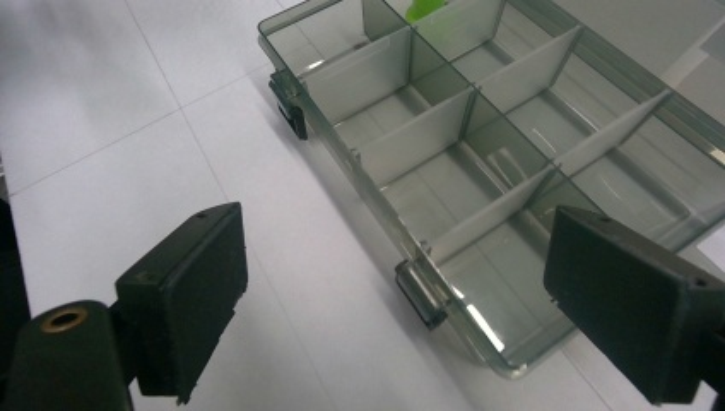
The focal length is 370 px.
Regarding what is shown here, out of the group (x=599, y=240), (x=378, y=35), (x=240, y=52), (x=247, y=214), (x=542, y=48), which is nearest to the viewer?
(x=599, y=240)

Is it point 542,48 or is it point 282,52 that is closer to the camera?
point 542,48

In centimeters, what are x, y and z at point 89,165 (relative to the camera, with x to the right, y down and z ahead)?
(-16.0, -2.3, 21.7)

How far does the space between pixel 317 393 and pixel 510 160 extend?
5.22 inches

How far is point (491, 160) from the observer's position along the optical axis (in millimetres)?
184

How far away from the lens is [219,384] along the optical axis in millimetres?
161

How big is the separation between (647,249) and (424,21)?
6.02 inches

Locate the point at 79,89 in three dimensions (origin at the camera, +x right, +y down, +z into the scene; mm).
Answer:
(-186, -76, 243)

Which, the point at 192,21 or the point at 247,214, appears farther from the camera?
the point at 192,21

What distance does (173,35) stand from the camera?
10.14 inches

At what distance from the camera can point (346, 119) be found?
212 millimetres

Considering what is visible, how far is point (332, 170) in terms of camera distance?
20.1 centimetres

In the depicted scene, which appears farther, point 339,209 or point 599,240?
point 339,209

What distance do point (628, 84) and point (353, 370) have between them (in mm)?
178

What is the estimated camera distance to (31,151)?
225 mm

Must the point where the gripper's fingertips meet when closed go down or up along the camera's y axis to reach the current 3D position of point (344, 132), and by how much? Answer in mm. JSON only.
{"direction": "up", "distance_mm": 47}

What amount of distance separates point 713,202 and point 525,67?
11.0 centimetres

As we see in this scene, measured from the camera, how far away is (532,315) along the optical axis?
161mm

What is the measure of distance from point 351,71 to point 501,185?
0.310 ft

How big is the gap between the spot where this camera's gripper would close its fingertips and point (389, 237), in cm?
6.2

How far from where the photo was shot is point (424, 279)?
134 mm

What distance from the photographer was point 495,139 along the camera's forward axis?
0.560 feet

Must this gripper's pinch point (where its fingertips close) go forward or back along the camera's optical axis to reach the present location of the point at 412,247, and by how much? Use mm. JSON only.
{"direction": "forward", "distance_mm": 24}

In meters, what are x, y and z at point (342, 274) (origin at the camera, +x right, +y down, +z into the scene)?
(-0.009, 0.033, 0.176)

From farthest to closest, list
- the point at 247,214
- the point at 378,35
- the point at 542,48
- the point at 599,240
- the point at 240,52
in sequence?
the point at 240,52 → the point at 378,35 → the point at 247,214 → the point at 542,48 → the point at 599,240

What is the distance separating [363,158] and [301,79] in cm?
5.0

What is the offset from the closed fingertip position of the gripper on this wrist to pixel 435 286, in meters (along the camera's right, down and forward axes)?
(0.017, 0.022, 0.019)
